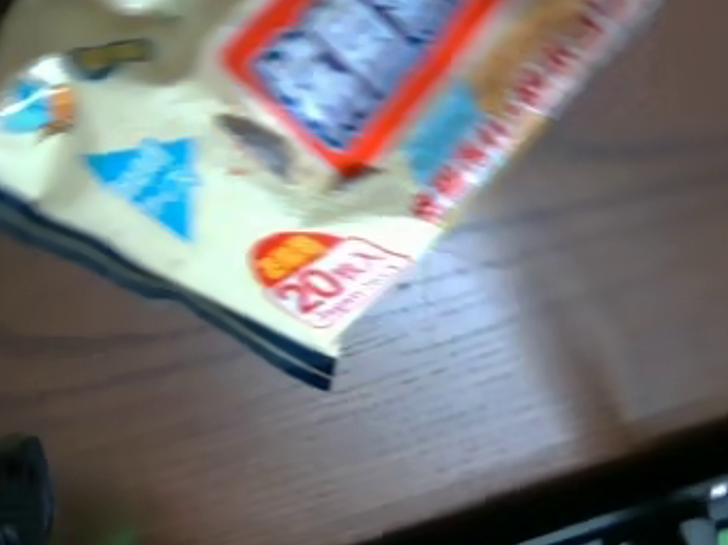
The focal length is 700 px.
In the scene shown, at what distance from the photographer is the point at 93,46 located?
0.514 feet

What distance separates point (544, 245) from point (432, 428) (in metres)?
0.089

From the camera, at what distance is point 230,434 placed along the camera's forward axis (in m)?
0.275

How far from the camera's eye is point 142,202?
171 millimetres

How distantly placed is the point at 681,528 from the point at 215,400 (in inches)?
7.94

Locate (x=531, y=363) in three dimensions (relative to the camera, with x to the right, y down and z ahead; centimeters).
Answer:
(6.5, 3.5, 27.0)

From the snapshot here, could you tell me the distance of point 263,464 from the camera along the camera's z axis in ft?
0.934

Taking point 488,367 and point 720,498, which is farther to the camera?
point 720,498

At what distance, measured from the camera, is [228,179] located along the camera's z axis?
0.534ft

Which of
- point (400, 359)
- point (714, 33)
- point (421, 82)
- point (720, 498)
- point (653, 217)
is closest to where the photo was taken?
point (421, 82)

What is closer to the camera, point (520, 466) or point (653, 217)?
point (653, 217)

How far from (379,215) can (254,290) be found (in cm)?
4.4

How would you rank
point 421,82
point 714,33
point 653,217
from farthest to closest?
point 653,217 → point 714,33 → point 421,82

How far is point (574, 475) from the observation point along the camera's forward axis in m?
0.303

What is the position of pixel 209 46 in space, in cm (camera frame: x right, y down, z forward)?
(-3.5, -5.1, 15.5)

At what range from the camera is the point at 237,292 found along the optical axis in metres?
0.188

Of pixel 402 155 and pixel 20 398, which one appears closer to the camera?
pixel 402 155

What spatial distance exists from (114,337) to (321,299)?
0.327 ft

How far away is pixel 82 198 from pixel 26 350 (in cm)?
10.0

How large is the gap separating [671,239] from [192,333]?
17.4 cm

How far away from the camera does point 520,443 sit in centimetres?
29.1

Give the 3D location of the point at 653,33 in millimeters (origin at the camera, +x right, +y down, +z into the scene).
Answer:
(90, -74, 208)

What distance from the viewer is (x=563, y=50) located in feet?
0.465
